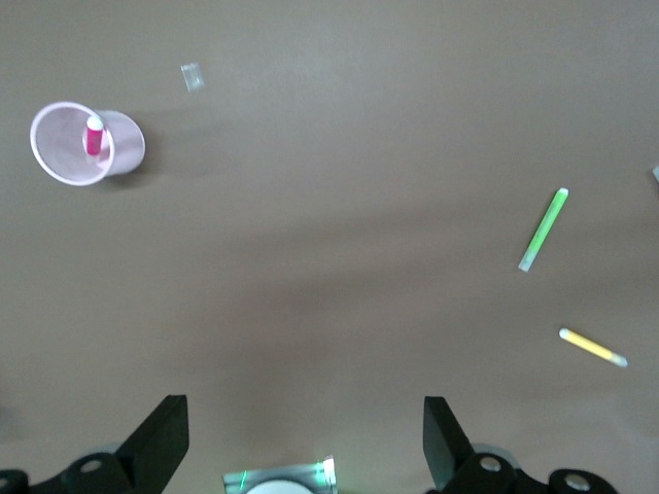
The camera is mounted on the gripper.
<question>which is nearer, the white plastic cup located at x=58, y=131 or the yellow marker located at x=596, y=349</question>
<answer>the white plastic cup</answer>
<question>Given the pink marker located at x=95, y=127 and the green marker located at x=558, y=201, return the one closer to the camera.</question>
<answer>the pink marker</answer>
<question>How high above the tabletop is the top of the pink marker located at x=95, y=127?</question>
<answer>approximately 106 mm</answer>
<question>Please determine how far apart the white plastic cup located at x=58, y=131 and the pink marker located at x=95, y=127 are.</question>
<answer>approximately 76 mm</answer>
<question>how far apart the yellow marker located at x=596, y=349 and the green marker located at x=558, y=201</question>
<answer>approximately 268 mm</answer>
